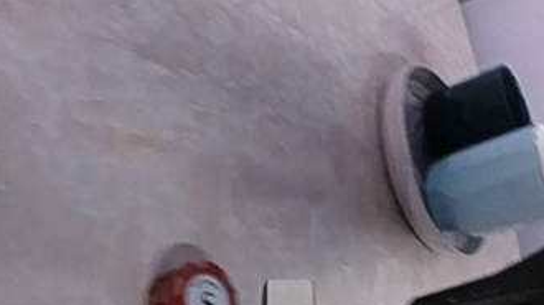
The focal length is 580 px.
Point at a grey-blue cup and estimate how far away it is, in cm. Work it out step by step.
Pixel: (497, 185)
Edge pixels: (485, 142), (504, 229)
Size in the image = √((504 − 485)² + (229 − 142)²) = 89 px
Physical size ≈ 7.3 cm
Distance = focal length × physical size / size in the image = 580 × 7.3 / 89 = 47.6 cm
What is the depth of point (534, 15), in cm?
82.0
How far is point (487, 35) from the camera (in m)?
0.865
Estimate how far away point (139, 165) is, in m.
0.275
